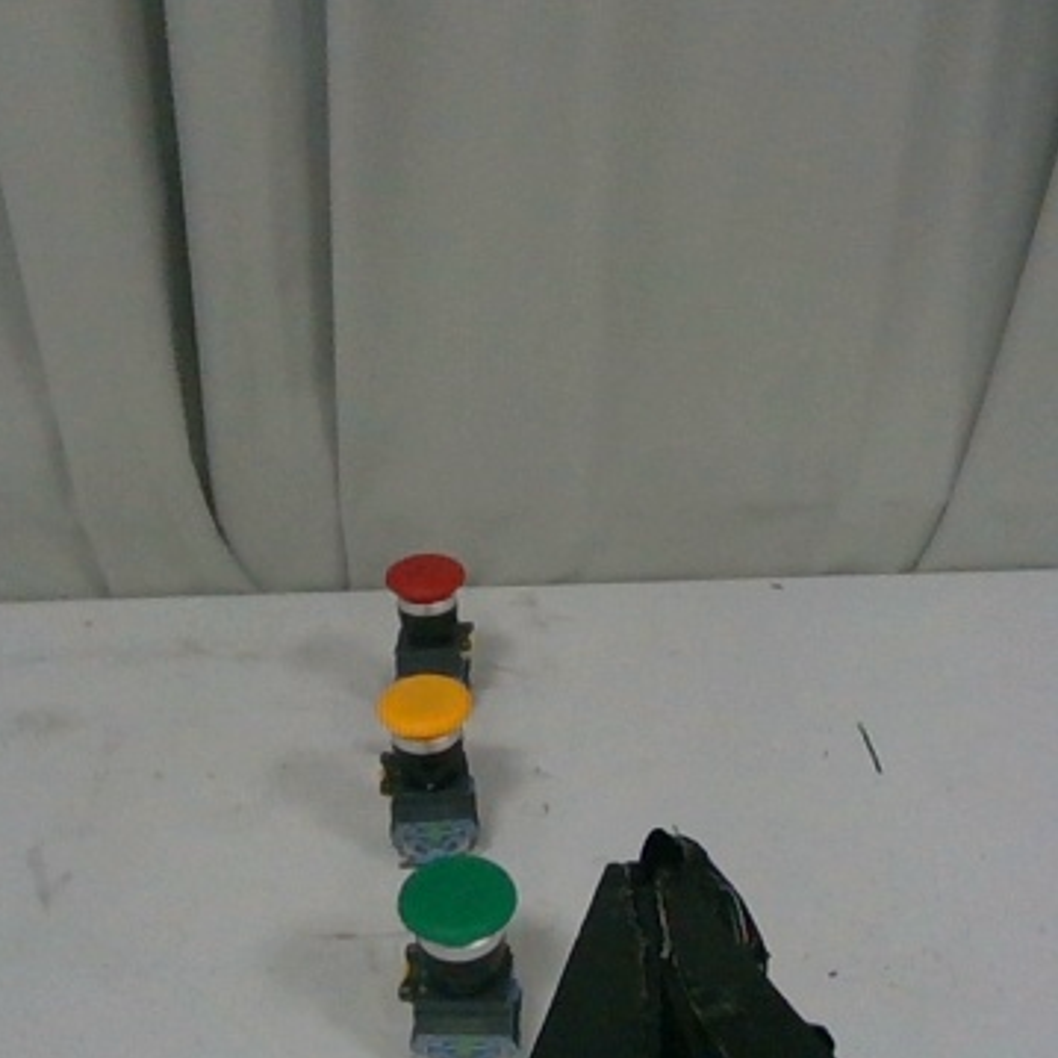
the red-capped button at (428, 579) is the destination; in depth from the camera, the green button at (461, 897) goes farther
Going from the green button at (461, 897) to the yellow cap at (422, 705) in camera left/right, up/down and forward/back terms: 1.8 cm to the left, 5.4 cm up and 9.1 cm forward.
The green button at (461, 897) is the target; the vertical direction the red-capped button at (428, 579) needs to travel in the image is down.
